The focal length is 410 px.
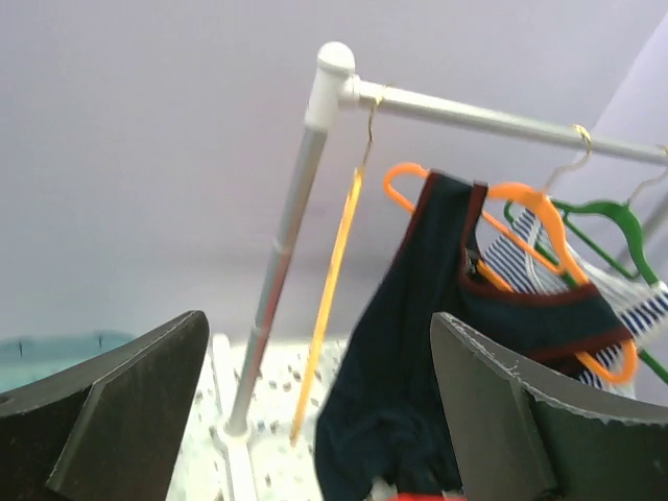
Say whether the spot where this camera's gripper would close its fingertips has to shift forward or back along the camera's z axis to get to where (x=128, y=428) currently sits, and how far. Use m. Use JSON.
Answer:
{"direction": "back", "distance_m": 0.056}

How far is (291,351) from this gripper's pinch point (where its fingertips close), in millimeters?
680

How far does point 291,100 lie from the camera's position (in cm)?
53.9

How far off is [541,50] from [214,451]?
785 mm

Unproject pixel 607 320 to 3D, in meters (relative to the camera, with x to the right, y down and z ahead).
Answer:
(0.303, 0.076, 0.456)

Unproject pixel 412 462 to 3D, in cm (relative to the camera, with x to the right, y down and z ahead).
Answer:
(10.4, 30.2, 58.3)

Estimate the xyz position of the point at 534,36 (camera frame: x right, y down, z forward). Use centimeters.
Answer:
(28.7, -32.2, 59.5)

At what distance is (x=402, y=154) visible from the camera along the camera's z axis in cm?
65.6

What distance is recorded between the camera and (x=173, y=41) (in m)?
0.45

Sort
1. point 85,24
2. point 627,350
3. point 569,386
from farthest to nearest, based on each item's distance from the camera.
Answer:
1. point 627,350
2. point 85,24
3. point 569,386

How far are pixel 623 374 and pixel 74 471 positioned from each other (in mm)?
549

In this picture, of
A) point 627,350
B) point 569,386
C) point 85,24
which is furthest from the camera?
point 627,350

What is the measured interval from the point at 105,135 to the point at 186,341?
1.519 ft

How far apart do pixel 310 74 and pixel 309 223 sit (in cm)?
24.2

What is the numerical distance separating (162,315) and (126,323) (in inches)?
2.21

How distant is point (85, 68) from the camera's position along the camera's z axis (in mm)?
437

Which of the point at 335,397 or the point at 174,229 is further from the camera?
the point at 335,397

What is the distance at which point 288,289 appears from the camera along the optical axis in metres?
0.77

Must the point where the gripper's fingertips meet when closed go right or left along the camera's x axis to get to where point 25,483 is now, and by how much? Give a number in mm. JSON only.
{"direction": "left", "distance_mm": 41}

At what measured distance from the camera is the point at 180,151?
0.53m

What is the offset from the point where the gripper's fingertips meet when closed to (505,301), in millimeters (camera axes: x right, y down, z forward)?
(223, 37, 379)

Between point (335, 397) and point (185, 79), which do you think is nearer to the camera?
point (185, 79)

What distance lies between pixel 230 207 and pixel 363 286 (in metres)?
0.34

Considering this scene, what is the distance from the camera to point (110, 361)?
0.09m

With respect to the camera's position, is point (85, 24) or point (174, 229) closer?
point (85, 24)

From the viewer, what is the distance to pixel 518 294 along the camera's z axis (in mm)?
519

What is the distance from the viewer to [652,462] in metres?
0.05
